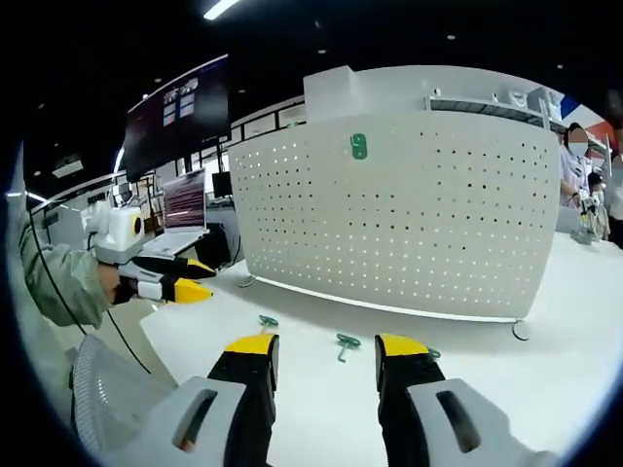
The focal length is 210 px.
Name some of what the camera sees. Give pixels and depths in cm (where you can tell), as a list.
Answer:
- table (545,389)
- pegboard (410,213): 31.3 cm

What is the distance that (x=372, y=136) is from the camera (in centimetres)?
29.7

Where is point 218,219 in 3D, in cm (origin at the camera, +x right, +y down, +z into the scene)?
(-143.2, -27.1, 254.9)

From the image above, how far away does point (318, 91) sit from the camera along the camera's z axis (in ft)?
7.968

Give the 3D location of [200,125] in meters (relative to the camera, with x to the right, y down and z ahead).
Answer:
(-0.416, -0.386, 0.524)

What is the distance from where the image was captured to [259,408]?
0.165 feet

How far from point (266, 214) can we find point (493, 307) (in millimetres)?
529

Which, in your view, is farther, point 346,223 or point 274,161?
point 274,161

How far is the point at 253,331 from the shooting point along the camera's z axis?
0.361 metres

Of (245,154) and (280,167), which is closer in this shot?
(280,167)

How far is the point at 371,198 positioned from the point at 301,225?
0.519ft

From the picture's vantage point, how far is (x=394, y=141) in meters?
0.284

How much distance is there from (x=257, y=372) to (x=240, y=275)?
0.577 m

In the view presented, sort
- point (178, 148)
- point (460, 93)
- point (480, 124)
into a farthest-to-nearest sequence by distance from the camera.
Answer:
point (460, 93), point (178, 148), point (480, 124)

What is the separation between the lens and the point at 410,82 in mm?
1983

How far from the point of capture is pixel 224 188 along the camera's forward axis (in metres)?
2.592

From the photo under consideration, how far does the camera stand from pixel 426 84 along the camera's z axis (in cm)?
189.4

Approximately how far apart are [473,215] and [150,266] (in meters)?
0.490
